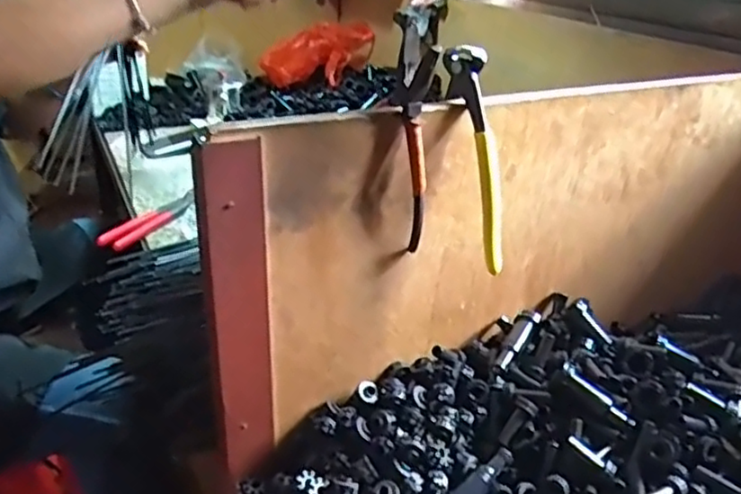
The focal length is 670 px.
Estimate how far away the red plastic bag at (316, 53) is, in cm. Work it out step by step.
Opposite edges: (260, 58), (371, 54)
True size ≈ 25.7 cm
Size in pixels = √((371 − 260)² + (58 − 54)²) = 111 px
Depth = focal length × true size / size in pixels = 670 × 25.7 / 111 = 155.1 cm
